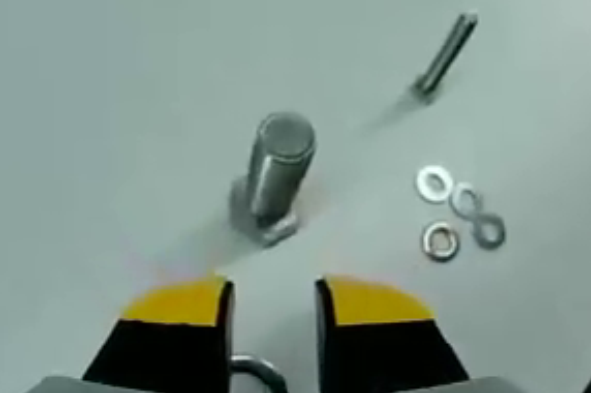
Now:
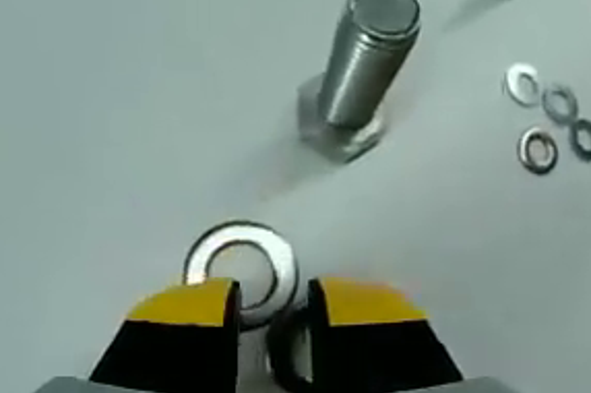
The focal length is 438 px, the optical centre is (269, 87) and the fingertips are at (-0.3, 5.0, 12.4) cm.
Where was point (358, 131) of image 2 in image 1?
[275, 222]
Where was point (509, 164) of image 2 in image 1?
[412, 253]
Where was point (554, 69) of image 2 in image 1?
[466, 169]
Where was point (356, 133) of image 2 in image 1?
[274, 224]
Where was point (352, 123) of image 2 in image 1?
[270, 216]
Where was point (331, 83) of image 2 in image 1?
[253, 184]
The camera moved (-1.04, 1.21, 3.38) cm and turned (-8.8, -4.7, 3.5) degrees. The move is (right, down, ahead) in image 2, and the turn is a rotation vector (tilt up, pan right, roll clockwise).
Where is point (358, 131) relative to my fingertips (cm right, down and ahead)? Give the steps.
Match in image 1: (275, 222)
Lens distortion: small
Corrected for the turn = (275, 222) rotated by (8.8, 4.7, -3.5) degrees = (316, 150)
Disparity in x = 316 - 358 = -42 px
Pixels from centre = 316 - 269 = 47 px
Depth = (focal length * move right - pixels from centre * move ahead) / disparity = (438 * (-1.04) - 47 * 3.38) / (-42) = (-455.52 - 158.86) / (-42) = -614.38 / (-42) = 14.6 cm
Right of the camera = (x - centre x) * depth / focal length = (358 - 269) * 14.6 / 438 = 3.0 cm
Down from the camera = (y - centre y) * depth / focal length = (131 - 87) * 14.6 / 438 = 1.5 cm
From the fingertips = (right, down, depth) - fingertips = (3.0, 1.5, 14.6) - (-0.3, 5.0, 12.4) = (3.3, -3.5, 2.2) cm
Between the fingers? no
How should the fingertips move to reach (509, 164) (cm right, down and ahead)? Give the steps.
Match in image 1: (412, 253)
Lens distortion: too large to triangulate
Depth ~ 15.2 cm
Right of the camera ~ 9.4 cm
Down from the camera ~ 3.0 cm
From the fingertips = (right, down, depth) - fingertips = (9.4, 3.0, 15.2) - (-0.3, 5.0, 12.4) = (9.7, -2.0, 2.8) cm
Between the fingers? no
